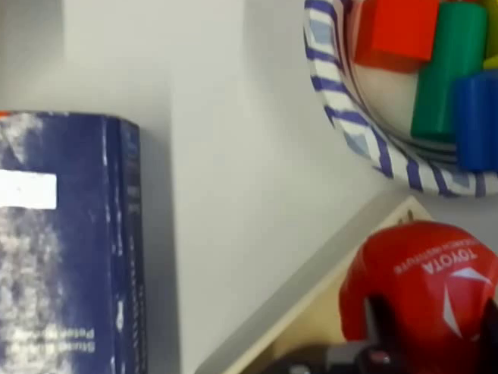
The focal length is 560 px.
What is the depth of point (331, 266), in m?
0.272
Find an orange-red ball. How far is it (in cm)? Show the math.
Position in the image: (420, 280)
Endpoints: (358, 250), (476, 336)
Span in pixels = √((476 - 358)² + (336 - 250)²) = 146 px
True span ≈ 4.2 cm
Distance from the camera = focal length × true span / span in pixels = 560 × 4.2 / 146 = 16.1 cm
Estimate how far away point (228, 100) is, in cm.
26.6
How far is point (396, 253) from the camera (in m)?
0.161
